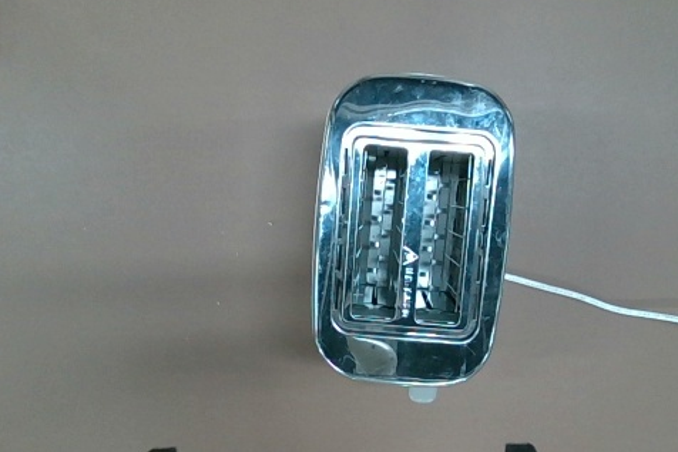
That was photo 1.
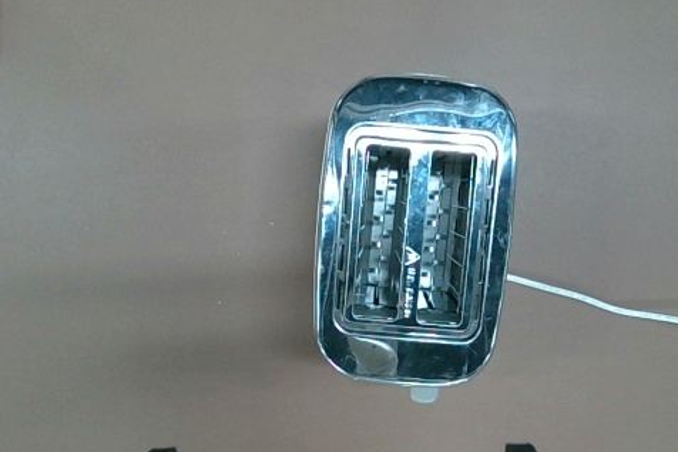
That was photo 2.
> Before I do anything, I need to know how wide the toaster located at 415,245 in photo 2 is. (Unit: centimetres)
15.8 centimeters
